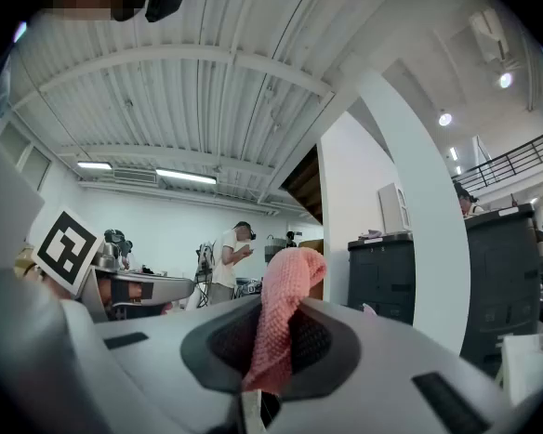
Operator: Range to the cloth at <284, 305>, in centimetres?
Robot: Around 8.1 centimetres.
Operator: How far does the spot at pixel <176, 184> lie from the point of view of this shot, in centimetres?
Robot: The depth is 345.9 centimetres.
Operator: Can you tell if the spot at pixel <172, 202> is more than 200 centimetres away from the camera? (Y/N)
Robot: Y
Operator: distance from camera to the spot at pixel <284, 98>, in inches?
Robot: The camera is 57.5 inches from the spot at pixel <284, 98>.
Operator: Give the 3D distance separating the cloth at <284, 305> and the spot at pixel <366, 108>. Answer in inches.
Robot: Around 135.5 inches, point to point.
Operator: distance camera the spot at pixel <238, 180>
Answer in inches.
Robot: It's about 130.1 inches away.
